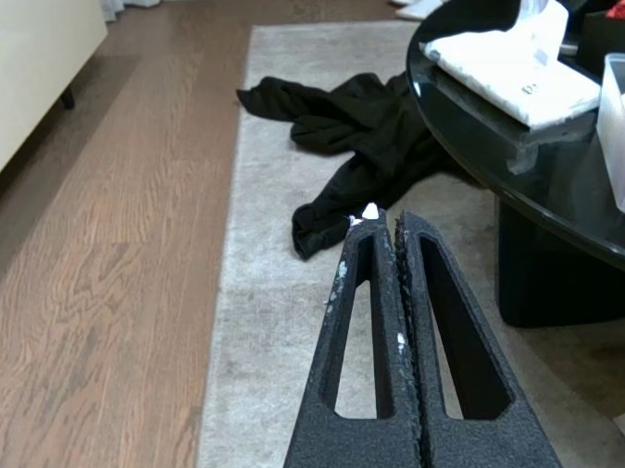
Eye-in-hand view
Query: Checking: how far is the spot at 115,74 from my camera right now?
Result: Around 177.9 cm
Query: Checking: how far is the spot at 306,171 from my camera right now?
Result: Around 134.1 cm
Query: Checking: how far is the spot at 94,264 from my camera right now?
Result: Around 113.9 cm
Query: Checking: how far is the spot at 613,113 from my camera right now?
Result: Around 53.8 cm
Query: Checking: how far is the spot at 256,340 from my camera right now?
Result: Around 96.9 cm
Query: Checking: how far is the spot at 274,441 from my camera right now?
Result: Around 82.2 cm
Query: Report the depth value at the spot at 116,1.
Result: Around 215.0 cm
